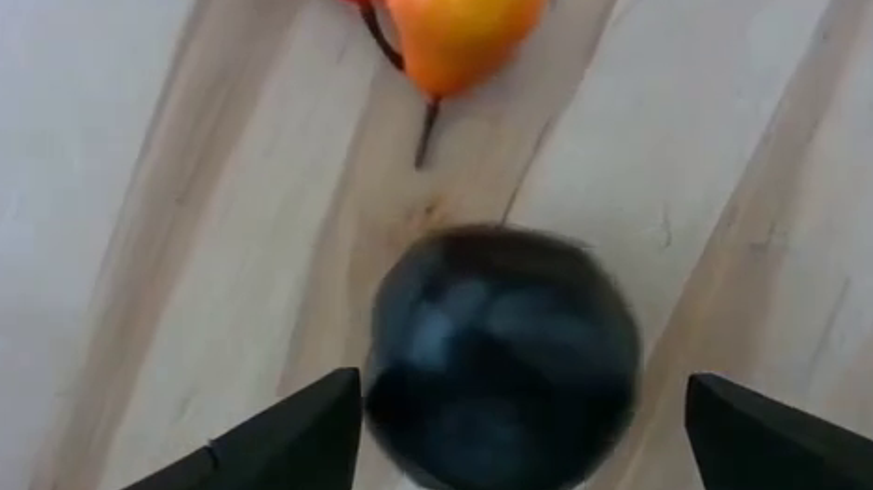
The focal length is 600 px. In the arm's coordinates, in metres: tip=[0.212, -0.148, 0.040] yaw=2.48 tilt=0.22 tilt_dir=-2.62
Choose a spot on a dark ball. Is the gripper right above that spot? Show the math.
Dark ball: at (503, 364)
Spot straight below the gripper: (526, 396)
Offset right in the image ≈ -0.007 m
Offset up in the image ≈ 0.010 m
Image right, in the arm's axes = (cos(yaw), sin(yaw)) = (cos(2.48), sin(2.48)) = (-0.789, 0.614)
Image up, in the arm's axes = (-sin(yaw), cos(yaw)) = (-0.614, -0.789)
Move = offset right × image right + offset up × image up = -0.007 × (-0.789, 0.614) + 0.010 × (-0.614, -0.789) = (-0.001, -0.012) m
Target = tip + move = (0.212, -0.148) + (-0.001, -0.012) = (0.211, -0.160) m
Distance to move = √((-0.001)² + (-0.012)²) = 0.012 m
Lined up (within 0.02 m)? 0.012 < 0.02, so yes
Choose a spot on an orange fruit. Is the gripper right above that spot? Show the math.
Orange fruit: at (464, 10)
Spot straight below the gripper: (526, 396)
Offset right in the image ≈ -0.011 m
Offset up in the image ≈ 0.068 m
Image right, in the arm's axes = (cos(yaw), sin(yaw)) = (cos(2.48), sin(2.48)) = (-0.789, 0.614)
Image up, in the arm's axes = (-sin(yaw), cos(yaw)) = (-0.614, -0.789)
Move = offset right × image right + offset up × image up = -0.011 × (-0.789, 0.614) + 0.068 × (-0.614, -0.789) = (-0.033, -0.060) m
Target = tip + move = (0.212, -0.148) + (-0.033, -0.060) = (0.179, -0.208) m
Distance to move = √((-0.033)² + (-0.060)²) = 0.068 m
Lined up (within 0.02 m)? 0.068 ≥ 0.02, so no
